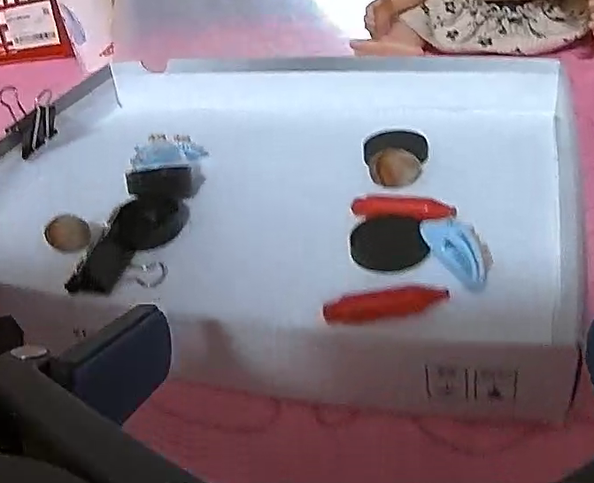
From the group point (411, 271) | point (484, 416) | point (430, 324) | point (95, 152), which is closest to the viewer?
point (484, 416)

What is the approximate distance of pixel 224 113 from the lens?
0.404 metres

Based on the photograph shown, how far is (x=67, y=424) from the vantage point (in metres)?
0.076

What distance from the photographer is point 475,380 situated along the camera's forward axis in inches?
7.14

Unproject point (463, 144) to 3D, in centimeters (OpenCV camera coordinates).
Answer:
(8.5, -4.9, 33.0)

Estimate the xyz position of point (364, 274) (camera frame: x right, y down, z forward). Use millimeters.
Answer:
(26, 13, 261)

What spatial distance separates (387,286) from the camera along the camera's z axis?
0.827 feet

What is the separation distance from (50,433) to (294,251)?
0.688 ft

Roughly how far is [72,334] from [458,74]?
0.823 ft

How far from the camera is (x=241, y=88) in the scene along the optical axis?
40.4 cm

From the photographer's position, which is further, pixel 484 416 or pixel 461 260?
pixel 461 260

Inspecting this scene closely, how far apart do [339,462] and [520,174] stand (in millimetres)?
175

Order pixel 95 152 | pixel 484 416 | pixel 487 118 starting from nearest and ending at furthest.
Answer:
pixel 484 416, pixel 487 118, pixel 95 152

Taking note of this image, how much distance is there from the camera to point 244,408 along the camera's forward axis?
8.44 inches

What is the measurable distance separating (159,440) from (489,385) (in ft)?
0.348

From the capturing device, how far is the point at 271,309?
253 mm

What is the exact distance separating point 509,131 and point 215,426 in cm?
22.1

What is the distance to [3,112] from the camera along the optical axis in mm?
492

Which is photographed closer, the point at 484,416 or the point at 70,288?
the point at 484,416

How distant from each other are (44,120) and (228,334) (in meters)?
0.238

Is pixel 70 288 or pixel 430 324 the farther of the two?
pixel 70 288

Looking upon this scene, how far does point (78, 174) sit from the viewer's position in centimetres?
36.2

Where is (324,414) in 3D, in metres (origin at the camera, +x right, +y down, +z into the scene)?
(0.008, 0.056, 0.208)
